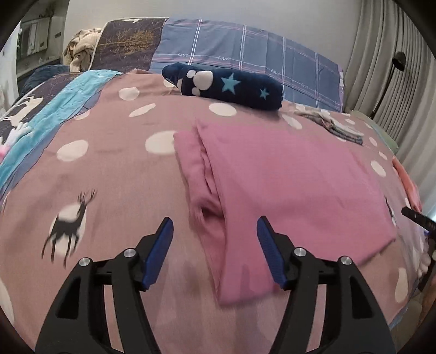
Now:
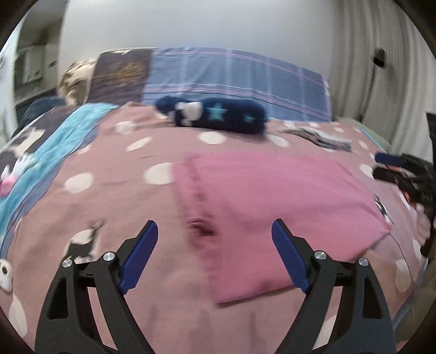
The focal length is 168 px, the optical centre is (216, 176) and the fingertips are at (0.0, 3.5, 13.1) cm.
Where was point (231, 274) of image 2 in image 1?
[239, 268]
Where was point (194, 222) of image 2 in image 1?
[198, 201]
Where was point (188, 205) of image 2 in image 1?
[192, 180]
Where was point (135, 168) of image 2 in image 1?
[135, 135]
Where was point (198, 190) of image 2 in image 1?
[205, 164]
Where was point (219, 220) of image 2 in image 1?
[227, 202]
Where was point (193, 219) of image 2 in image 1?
[197, 197]
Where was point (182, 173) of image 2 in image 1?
[187, 143]
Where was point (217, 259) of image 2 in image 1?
[223, 248]
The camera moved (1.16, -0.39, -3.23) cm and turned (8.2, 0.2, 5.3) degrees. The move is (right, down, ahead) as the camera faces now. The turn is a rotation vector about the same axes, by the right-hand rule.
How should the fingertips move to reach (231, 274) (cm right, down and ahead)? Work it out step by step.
Same point in image 1: (239, 268)
Lens distortion: too large to triangulate
Estimated depth ≈ 15.3 cm
Right of the camera ≈ 1.6 cm
Down from the camera ≈ 10.1 cm
From the fingertips = (right, down, depth) - fingertips = (1.6, 10.1, 15.3) - (0.0, 3.5, 13.1) = (1.6, 6.6, 2.2) cm
Would the fingertips close on that exact spot? no
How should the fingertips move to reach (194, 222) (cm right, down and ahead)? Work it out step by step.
Same point in image 1: (198, 201)
Lens distortion: small
With the camera's turn undone = (198, 201) rotated by (-8.2, -0.2, -5.3) degrees = (200, 228)
Shift in x = 200 - 194 = 6 px, too small to triangulate
Estimated depth ≈ 19.3 cm
Right of the camera = (x - centre x) * depth / focal length = (194 - 216) * 19.3 / 168 = -2.5 cm
Down from the camera = (y - centre y) * depth / focal length = (222 - 176) * 19.3 / 168 = 5.3 cm
From the fingertips = (right, down, depth) - fingertips = (-2.5, 5.3, 19.3) - (0.0, 3.5, 13.1) = (-2.5, 1.8, 6.2) cm
Would the fingertips close on that exact spot? no
